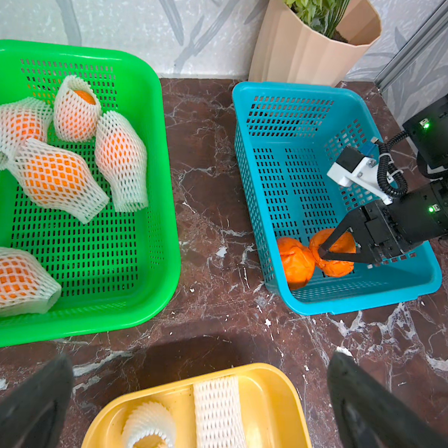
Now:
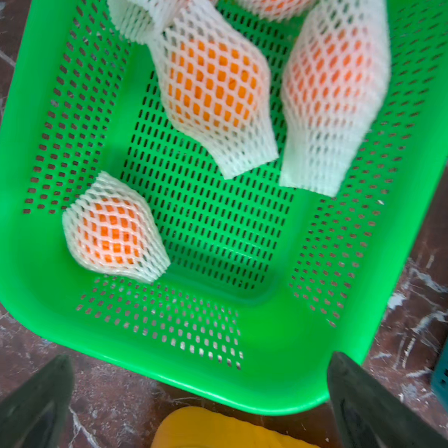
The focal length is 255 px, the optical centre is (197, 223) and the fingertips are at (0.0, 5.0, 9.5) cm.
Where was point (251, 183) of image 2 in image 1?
[105, 223]
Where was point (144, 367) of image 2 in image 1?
[53, 333]
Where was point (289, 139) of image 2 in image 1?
[111, 189]
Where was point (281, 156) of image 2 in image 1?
[110, 197]
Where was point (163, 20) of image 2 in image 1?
[12, 153]
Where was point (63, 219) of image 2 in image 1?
out of view
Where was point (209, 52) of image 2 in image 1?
[43, 158]
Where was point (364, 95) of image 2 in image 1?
[132, 152]
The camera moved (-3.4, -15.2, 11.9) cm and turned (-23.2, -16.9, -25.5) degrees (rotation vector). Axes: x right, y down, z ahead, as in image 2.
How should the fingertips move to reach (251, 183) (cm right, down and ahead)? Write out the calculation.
Same point in image 1: (105, 223)
Lens distortion: small
With the camera's turn undone = (105, 223) rotated by (23.2, 16.9, 25.5) degrees = (210, 93)
Disparity in y = 93 - 183 = -90 px
Pixels from centre = 93 - 223 = -130 px
Depth = (focal length * move down - pixels from centre * move ahead) / disparity = (255 * (-15.2) - (-130) * 11.9) / (-90) = (-3876 - (-1547)) / (-90) = -2329 / (-90) = 25.9 cm
Right of the camera ≈ 5.4 cm
Down from the camera ≈ -3.7 cm
Offset = (right, down, depth) - fingertips = (5.4, -3.7, 25.9) - (0.0, 5.0, 9.5) = (5.4, -8.7, 16.4) cm
If I closed now, would that point be between the fingertips? no
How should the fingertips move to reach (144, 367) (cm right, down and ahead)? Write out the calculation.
Same point in image 1: (53, 333)
Lens distortion: small
With the camera's turn undone = (53, 333) rotated by (23.2, 16.9, 25.5) degrees = (136, 175)
Disparity in y = 175 - 367 = -192 px
Pixels from centre = 175 - 223 = -48 px
Depth = (focal length * move down - pixels from centre * move ahead) / disparity = (255 * (-15.2) - (-48) * 11.9) / (-192) = (-3876 - (-571.2)) / (-192) = -3304.8 / (-192) = 17.2 cm
Right of the camera ≈ -3.6 cm
Down from the camera ≈ 9.1 cm
Offset = (right, down, depth) - fingertips = (-3.6, 9.1, 17.2) - (0.0, 5.0, 9.5) = (-3.6, 4.1, 7.7) cm
If I closed now, would that point be between the fingertips? no
